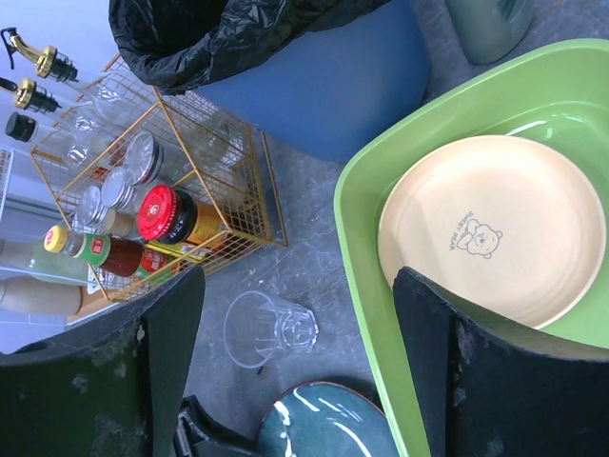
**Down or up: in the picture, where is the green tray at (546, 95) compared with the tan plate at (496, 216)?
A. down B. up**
B.

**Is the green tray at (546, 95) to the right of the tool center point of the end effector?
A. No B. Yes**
B.

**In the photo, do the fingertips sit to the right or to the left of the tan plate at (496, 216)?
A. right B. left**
B.

